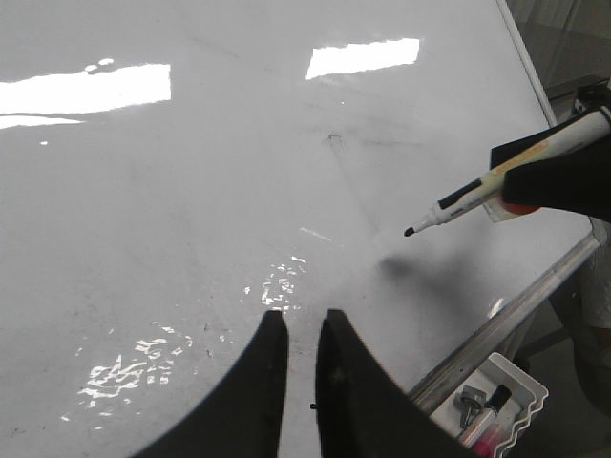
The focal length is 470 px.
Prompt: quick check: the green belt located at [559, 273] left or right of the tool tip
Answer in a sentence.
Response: The camera can't see the green belt from here.

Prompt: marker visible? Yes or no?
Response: Yes

